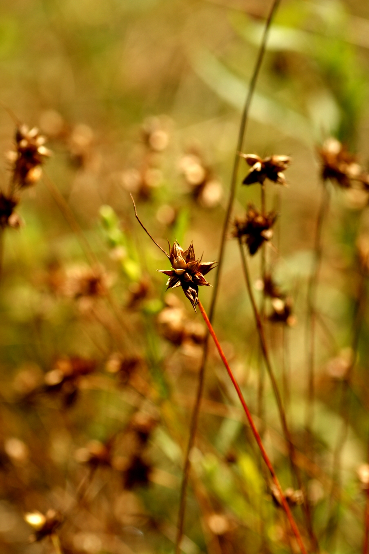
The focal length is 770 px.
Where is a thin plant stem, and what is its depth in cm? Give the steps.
Pixel: (218, 271)
Endpoints: (175, 550), (276, 0)
Apparent span = sqrt((276 - 175)^2 + (550 - 0)^2) = 559 px
Real span: about 9.4 cm
Depth = focal length * real span / apparent span = 770 * 9.4 / 559 = 12.9 cm
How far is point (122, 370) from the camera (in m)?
0.147
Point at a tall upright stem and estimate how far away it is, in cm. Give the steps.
Pixel: (311, 310)
Endpoints: (307, 449), (324, 181)
Apparent span = sqrt((324 - 307)^2 + (449 - 181)^2) = 269 px
Real span: about 5.1 cm
Depth = focal length * real span / apparent span = 770 * 5.1 / 269 = 14.6 cm
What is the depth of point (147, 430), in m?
0.153
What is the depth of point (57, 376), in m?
0.144
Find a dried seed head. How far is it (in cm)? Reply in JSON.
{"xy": [187, 272], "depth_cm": 10.6}
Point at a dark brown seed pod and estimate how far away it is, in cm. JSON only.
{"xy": [27, 156], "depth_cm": 13.0}
